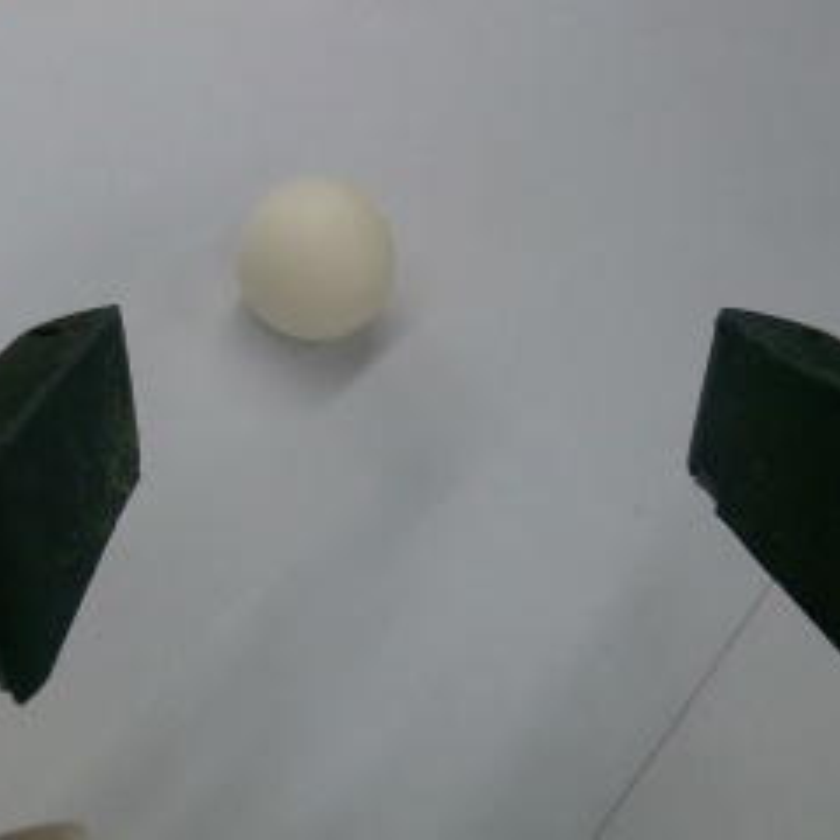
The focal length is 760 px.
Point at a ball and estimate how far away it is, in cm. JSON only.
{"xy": [316, 257], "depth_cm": 17.5}
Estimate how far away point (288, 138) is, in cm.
23.9
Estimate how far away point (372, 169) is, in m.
0.237
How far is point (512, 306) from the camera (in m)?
0.217
